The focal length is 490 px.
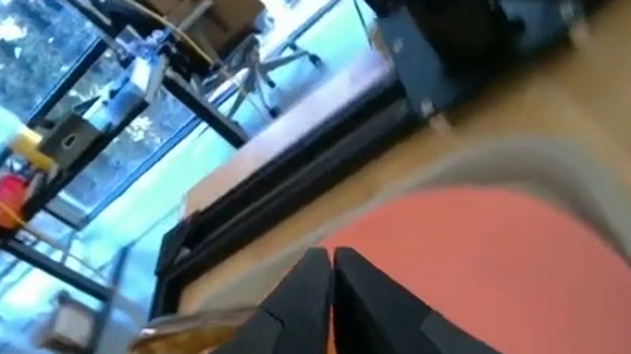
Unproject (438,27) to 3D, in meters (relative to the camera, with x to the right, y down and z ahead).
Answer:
(0.088, -0.108, 0.356)

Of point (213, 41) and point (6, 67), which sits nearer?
point (213, 41)

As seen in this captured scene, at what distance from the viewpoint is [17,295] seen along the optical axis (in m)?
3.217

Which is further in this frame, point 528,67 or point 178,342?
point 528,67

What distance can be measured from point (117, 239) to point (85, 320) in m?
0.637

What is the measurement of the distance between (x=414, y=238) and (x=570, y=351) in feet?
0.360

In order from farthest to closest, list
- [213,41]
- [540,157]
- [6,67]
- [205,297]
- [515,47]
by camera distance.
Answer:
[6,67] > [213,41] > [205,297] > [515,47] > [540,157]

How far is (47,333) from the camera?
7.928ft

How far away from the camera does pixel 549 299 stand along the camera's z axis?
0.230 metres

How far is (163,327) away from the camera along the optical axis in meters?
0.306

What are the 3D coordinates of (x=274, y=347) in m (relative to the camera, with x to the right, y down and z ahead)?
(-0.005, 0.022, 0.061)

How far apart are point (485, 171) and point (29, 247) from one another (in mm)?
2408

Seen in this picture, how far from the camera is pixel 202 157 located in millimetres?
2968

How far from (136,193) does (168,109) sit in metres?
0.705

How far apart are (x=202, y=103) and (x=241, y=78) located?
1.748 ft

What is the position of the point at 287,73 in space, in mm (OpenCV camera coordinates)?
(-167, -599, 2824)

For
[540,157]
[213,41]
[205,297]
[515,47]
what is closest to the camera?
[540,157]

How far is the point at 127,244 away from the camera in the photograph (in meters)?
2.949

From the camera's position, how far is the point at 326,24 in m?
2.923

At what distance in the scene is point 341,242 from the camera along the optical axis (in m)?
0.342

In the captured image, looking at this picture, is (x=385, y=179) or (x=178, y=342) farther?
(x=385, y=179)

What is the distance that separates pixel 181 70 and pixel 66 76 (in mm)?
1328

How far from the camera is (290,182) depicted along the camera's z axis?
45.2 centimetres
